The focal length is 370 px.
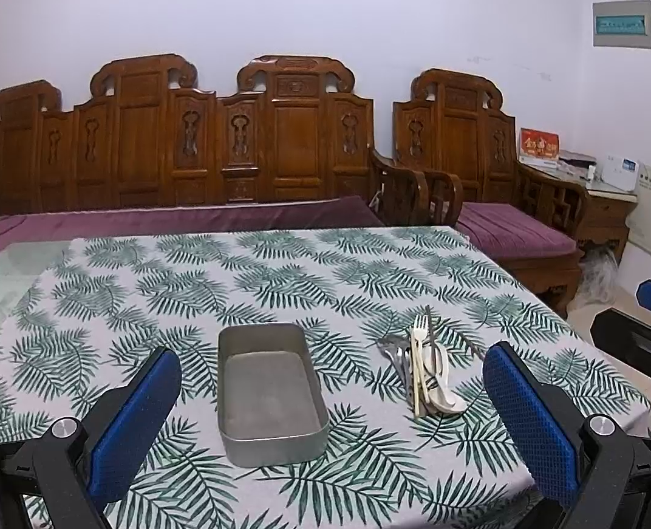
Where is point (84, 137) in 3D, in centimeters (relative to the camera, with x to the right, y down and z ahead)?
(-111.5, -56.5, 138.9)

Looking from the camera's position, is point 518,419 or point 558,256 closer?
point 518,419

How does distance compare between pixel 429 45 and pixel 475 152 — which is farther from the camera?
pixel 475 152

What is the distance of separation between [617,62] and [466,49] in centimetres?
97.0

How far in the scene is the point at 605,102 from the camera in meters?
1.567

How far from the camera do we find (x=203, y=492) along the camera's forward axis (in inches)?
13.30

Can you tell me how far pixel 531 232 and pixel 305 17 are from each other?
1.358m

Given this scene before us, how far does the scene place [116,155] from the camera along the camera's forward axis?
143.9cm

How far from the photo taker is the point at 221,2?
4.332ft

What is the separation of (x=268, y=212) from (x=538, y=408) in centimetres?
144.1

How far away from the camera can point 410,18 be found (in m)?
1.480

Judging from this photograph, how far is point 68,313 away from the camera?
595mm

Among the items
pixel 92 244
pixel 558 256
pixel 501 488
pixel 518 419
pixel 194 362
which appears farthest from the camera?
pixel 558 256

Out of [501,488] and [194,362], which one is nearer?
[501,488]

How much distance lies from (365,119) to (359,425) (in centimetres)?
146.4

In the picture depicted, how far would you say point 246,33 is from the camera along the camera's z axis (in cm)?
140.7

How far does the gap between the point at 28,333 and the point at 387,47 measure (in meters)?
1.747

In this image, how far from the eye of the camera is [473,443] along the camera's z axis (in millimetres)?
409

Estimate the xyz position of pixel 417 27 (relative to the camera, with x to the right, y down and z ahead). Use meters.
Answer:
(0.444, -1.141, 1.502)

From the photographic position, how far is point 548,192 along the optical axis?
5.001 feet

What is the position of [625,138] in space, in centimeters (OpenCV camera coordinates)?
(166.4, -67.2, 148.7)

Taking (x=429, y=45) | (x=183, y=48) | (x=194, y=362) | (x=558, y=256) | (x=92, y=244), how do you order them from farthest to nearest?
1. (x=429, y=45)
2. (x=183, y=48)
3. (x=558, y=256)
4. (x=92, y=244)
5. (x=194, y=362)

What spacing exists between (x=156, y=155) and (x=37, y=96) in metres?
0.762
